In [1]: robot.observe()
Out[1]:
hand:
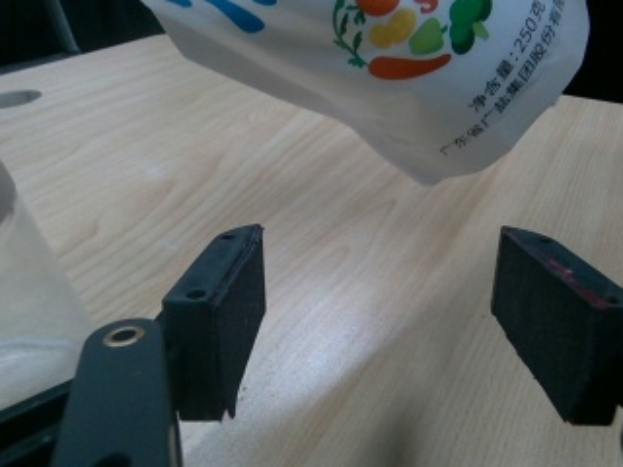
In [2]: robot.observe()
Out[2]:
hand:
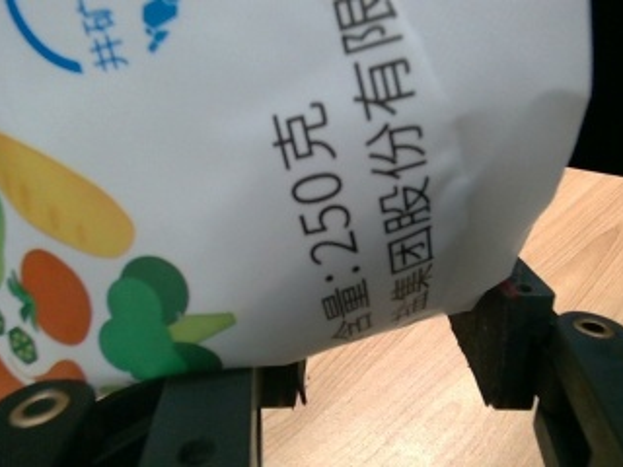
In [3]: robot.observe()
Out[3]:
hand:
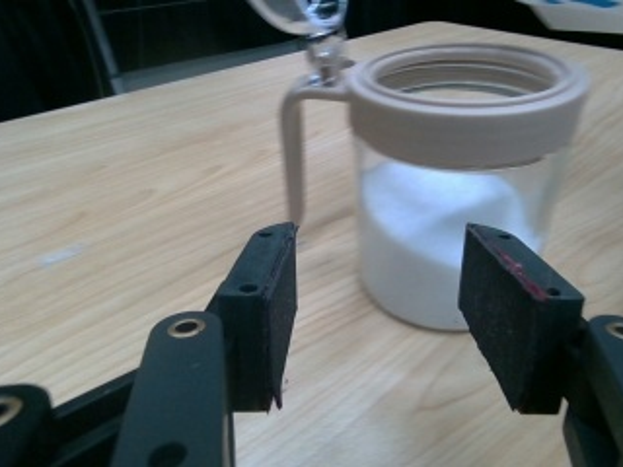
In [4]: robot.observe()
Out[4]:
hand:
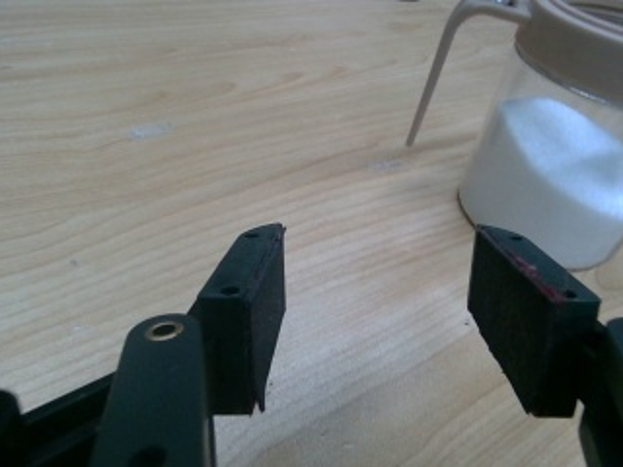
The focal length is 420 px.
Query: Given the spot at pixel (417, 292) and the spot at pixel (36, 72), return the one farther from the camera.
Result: Of the spot at pixel (417, 292) and the spot at pixel (36, 72), the one farther from the camera is the spot at pixel (36, 72).
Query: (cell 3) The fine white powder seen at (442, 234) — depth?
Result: Looking through the camera, the fine white powder seen at (442, 234) is about 5.8 inches away.
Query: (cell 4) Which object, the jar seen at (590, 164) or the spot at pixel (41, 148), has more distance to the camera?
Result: As for the jar seen at (590, 164) and the spot at pixel (41, 148), the farther away is the spot at pixel (41, 148).
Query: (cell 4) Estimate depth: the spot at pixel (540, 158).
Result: The spot at pixel (540, 158) sits 6.2 inches from the camera.
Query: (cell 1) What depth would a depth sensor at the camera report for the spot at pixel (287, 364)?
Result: The distance from the camera to the spot at pixel (287, 364) is 6.2 inches.
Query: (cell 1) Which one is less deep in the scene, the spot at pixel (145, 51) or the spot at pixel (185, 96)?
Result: Of the spot at pixel (185, 96) and the spot at pixel (145, 51), the one nearer the lens is the spot at pixel (185, 96).
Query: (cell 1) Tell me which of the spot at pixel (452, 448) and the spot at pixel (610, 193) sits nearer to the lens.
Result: Between the spot at pixel (452, 448) and the spot at pixel (610, 193), the one closer to the camera is the spot at pixel (452, 448).
